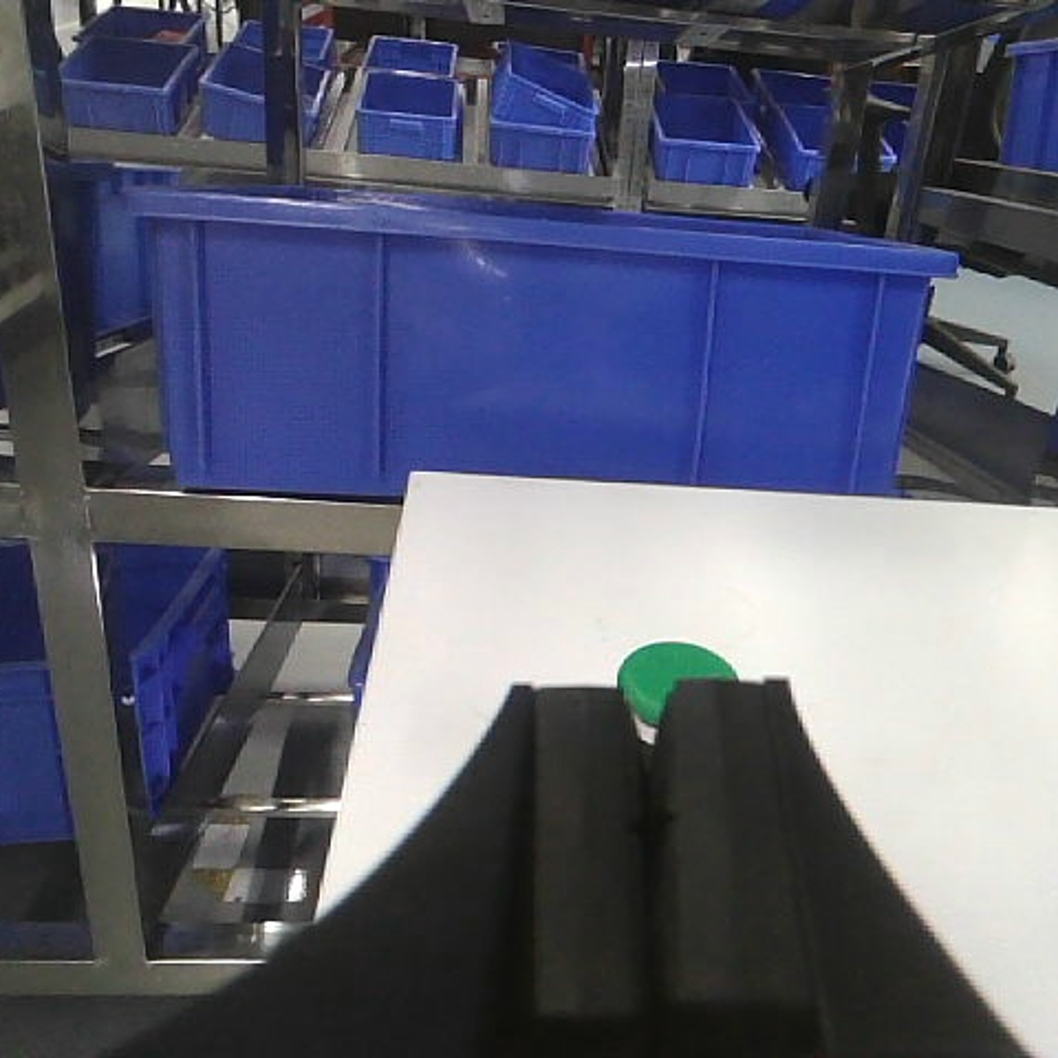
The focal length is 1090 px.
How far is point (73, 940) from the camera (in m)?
0.869
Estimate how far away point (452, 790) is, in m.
0.096
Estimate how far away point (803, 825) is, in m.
0.089
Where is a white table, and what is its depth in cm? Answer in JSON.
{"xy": [1026, 706], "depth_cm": 45.2}
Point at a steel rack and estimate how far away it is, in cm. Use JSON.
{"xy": [45, 508], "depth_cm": 64.0}
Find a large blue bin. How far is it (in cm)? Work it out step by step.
Pixel: (543, 355)
Endpoints: (156, 334), (913, 378)
Span in the image = sqrt((913 - 156)^2 + (378 - 334)^2) = 758 px
Physical span: about 43.8 cm
Depth = focal length * physical span / span in the image = 1090 * 43.8 / 758 = 63.0 cm
